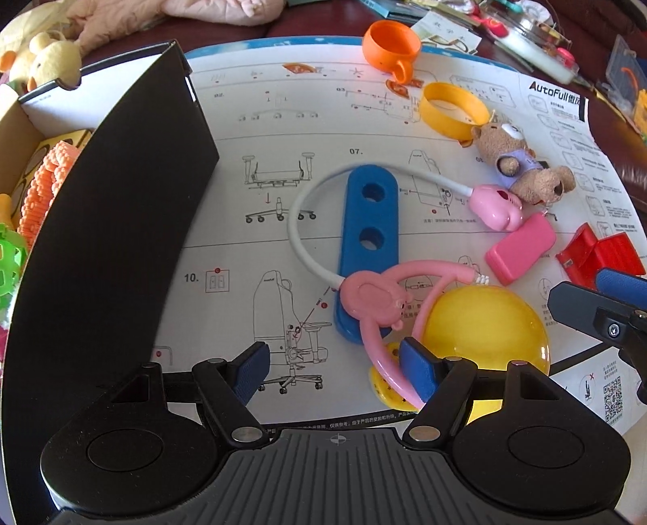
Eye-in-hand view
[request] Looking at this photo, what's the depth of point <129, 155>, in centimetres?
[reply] about 11.6 centimetres
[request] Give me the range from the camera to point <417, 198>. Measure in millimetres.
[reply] about 240 millimetres
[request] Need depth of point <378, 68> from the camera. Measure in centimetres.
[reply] about 29.7 centimetres
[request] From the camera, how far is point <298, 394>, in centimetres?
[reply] about 17.6 centimetres
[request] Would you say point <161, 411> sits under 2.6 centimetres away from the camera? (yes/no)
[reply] no
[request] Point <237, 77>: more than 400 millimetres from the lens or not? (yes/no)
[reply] no
